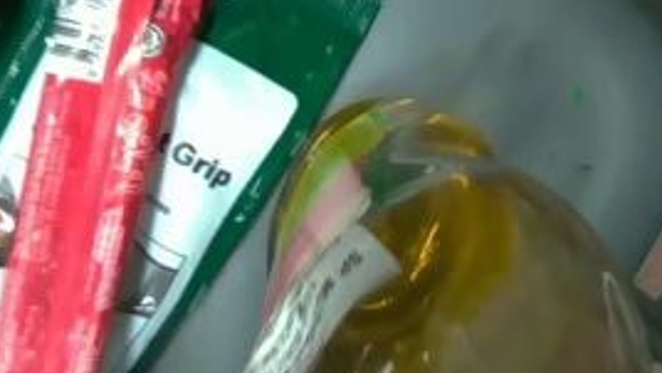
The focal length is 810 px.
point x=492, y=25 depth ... 20 centimetres
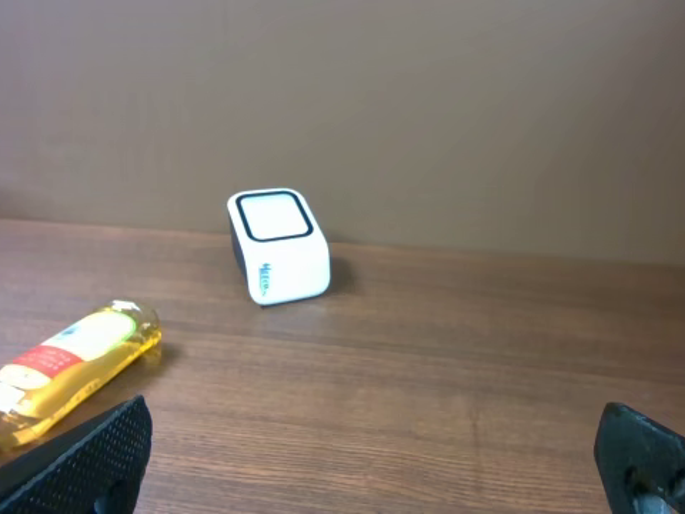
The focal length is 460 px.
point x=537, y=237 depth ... 59 centimetres
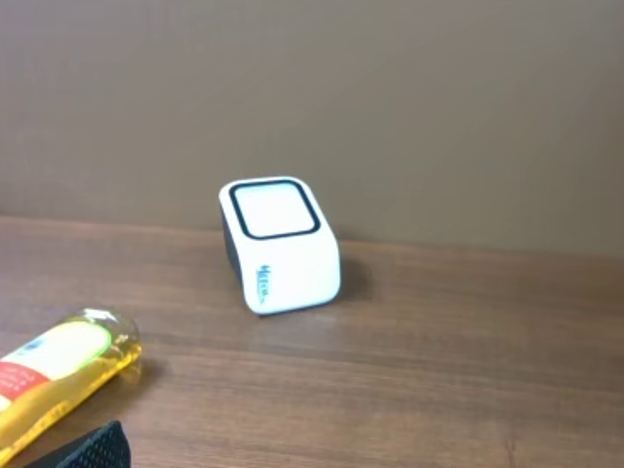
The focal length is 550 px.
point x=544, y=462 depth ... 32 centimetres
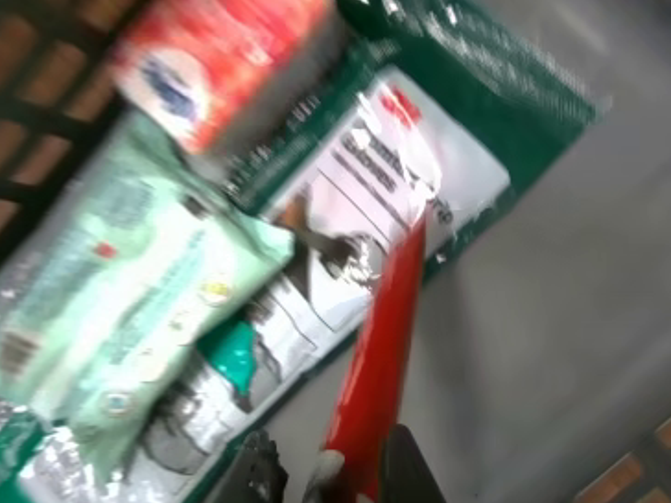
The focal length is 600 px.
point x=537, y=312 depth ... 22 centimetres
